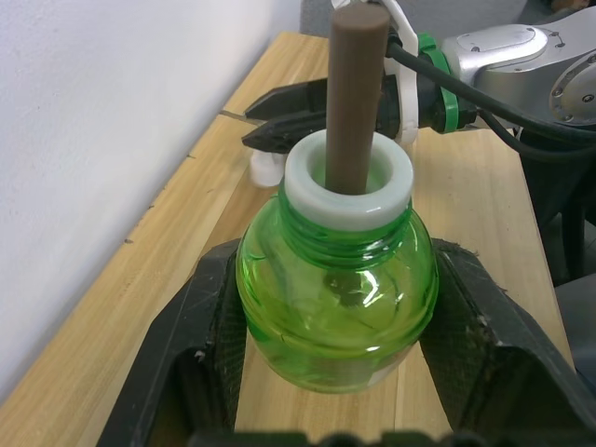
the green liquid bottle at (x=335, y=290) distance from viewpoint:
6.6 centimeters
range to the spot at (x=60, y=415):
17.8 centimeters
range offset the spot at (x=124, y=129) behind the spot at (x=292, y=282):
20.7 centimeters
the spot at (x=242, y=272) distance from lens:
7.2 centimeters
